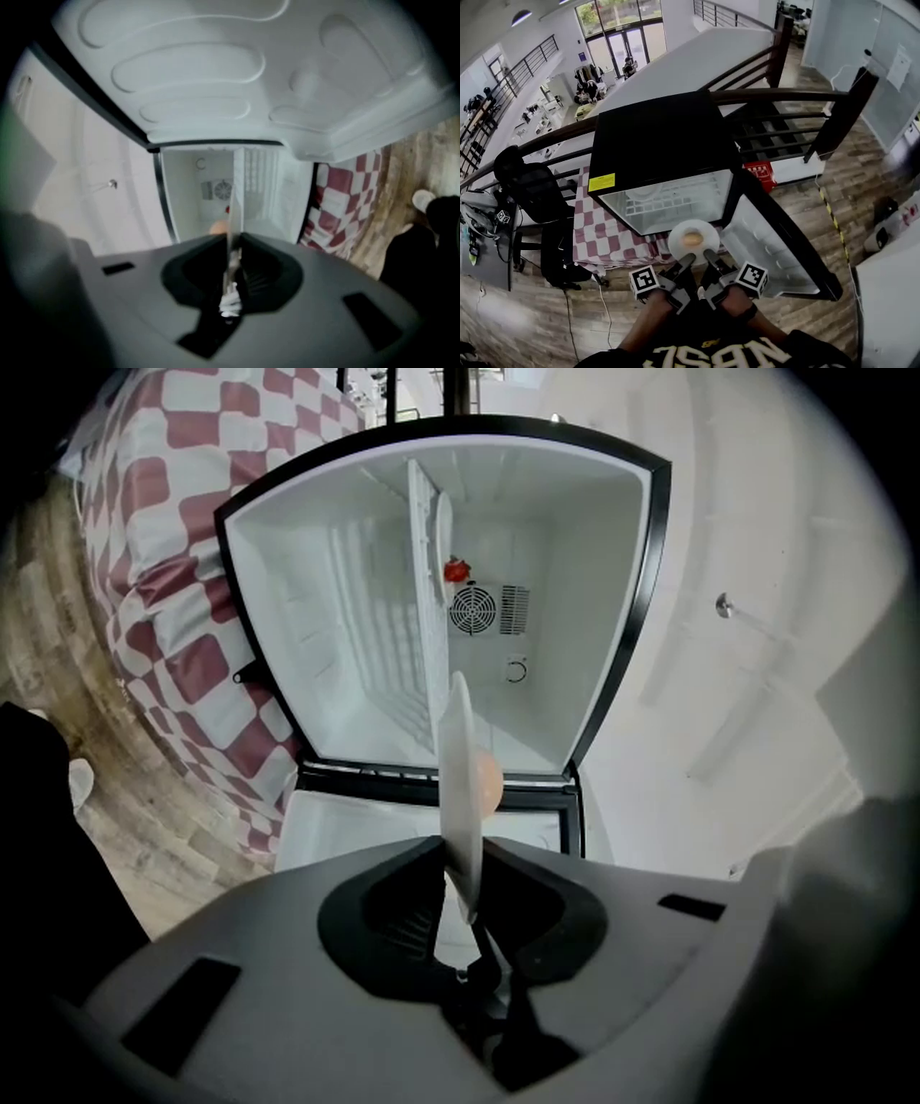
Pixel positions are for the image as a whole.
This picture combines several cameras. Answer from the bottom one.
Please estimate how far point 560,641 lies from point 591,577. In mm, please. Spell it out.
One hundred eleven millimetres
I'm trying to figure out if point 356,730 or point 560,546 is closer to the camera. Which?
Point 560,546
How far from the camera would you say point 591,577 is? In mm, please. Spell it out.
One hundred eighty-eight millimetres
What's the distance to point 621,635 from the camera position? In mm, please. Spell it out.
One hundred sixty-nine millimetres
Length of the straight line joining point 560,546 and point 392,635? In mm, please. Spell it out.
Three hundred thirty-three millimetres
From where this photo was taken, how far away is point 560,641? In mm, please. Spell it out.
Two hundred ninety-two millimetres
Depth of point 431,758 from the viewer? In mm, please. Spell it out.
Three hundred thirty-three millimetres
